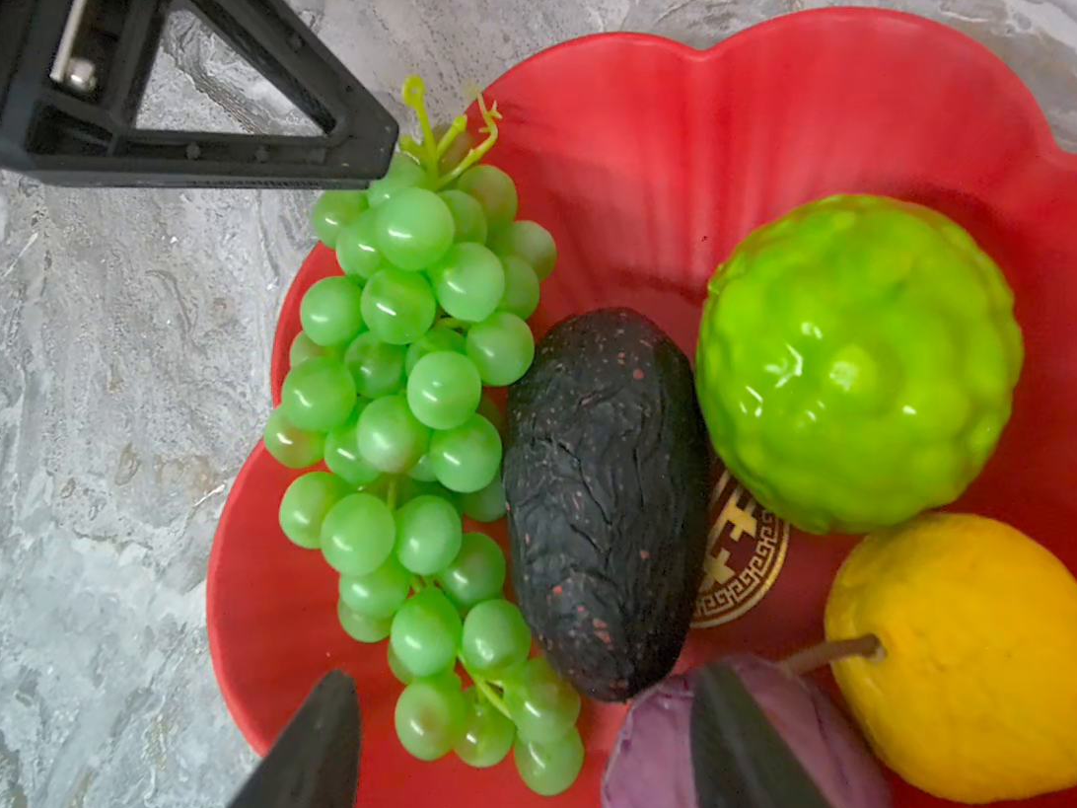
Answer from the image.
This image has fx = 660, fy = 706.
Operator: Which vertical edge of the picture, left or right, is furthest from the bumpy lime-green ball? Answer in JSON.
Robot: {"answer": "left"}
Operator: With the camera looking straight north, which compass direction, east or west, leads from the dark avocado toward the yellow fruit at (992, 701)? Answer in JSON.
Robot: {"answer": "east"}
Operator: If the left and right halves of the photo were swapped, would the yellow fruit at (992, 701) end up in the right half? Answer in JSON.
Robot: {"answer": "no"}
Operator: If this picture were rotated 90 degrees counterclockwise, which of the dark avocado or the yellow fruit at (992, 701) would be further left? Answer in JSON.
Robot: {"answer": "the dark avocado"}
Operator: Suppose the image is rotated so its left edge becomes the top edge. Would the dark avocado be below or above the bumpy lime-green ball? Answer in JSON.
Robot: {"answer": "above"}
